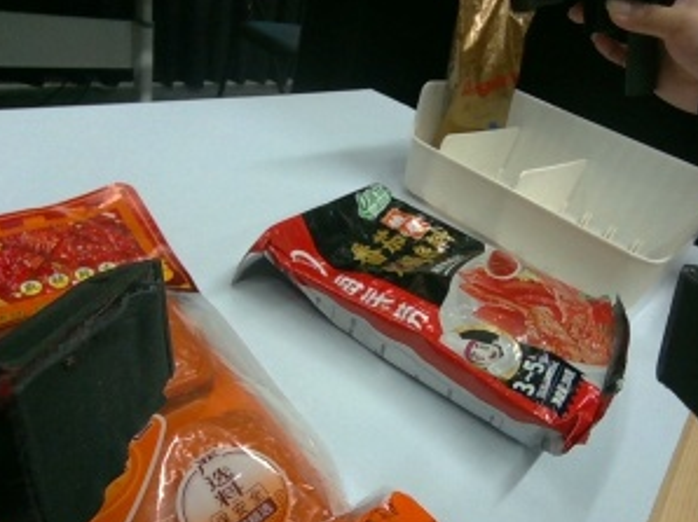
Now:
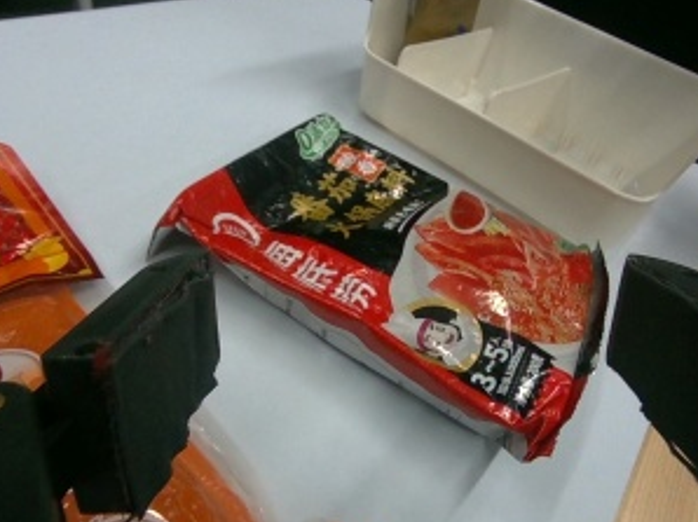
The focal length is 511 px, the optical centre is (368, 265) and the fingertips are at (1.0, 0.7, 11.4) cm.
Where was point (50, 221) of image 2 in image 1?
[158, 246]
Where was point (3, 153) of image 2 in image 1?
[127, 191]
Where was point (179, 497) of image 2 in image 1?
[274, 445]
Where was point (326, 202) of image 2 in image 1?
[380, 251]
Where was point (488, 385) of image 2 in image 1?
[528, 390]
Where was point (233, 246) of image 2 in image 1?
[310, 273]
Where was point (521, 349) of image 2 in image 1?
[555, 365]
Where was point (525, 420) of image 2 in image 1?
[562, 418]
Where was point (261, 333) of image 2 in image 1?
[327, 349]
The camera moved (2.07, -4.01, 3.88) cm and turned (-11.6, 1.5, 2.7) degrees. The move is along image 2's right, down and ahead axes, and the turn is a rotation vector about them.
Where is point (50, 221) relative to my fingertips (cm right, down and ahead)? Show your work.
In image 1: (158, 246)
Lens distortion: small
With the camera's turn undone = (158, 246) rotated by (11.6, -1.5, -2.7) degrees = (133, 150)
Shift in x = 133 - 50 = 83 px
Pixels from centre = 133 - 368 = -235 px
Depth = (focal length × move right - pixels from centre × move ahead) / shift = (511 × 2.07 - (-235) × 3.88) / 83 = (1057.77 - (-911.8)) / 83 = 1969.57 / 83 = 23.7 cm
Right of the camera ≈ -14.9 cm
Down from the camera ≈ -2.1 cm
Offset = (right, down, depth) - fingertips = (-14.9, -2.1, 23.7) - (1.0, 0.7, 11.4) = (-15.9, -2.8, 12.3) cm
If I closed now, would that point be between the fingertips? no
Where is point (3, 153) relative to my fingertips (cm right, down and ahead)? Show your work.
In image 1: (127, 191)
Lens distortion: small
With the camera's turn undone = (127, 191) rotated by (11.6, -1.5, -2.7) degrees = (92, 92)
Shift in x = 92 - 3 = 89 px
Pixels from centre = 92 - 368 = -276 px
Depth = (focal length × move right - pixels from centre × move ahead) / shift = (511 × 2.07 - (-276) × 3.88) / 89 = (1057.77 - (-1070.88)) / 89 = 2128.65 / 89 = 23.9 cm
Right of the camera ≈ -17.3 cm
Down from the camera ≈ -5.3 cm
Offset = (right, down, depth) - fingertips = (-17.3, -5.3, 23.9) - (1.0, 0.7, 11.4) = (-18.3, -6.0, 12.5) cm
If I closed now, would that point be between the fingertips? no
